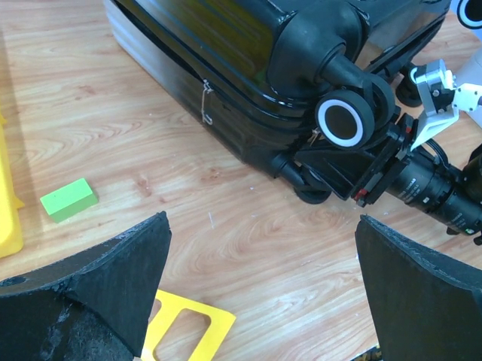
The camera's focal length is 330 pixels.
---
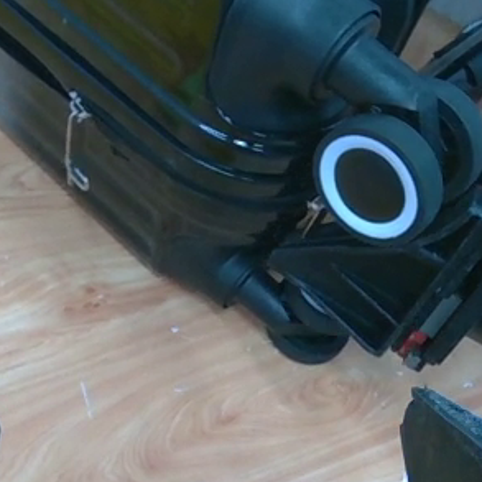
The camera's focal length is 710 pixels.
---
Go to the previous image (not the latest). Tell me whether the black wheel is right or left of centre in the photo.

right

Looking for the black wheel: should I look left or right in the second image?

right

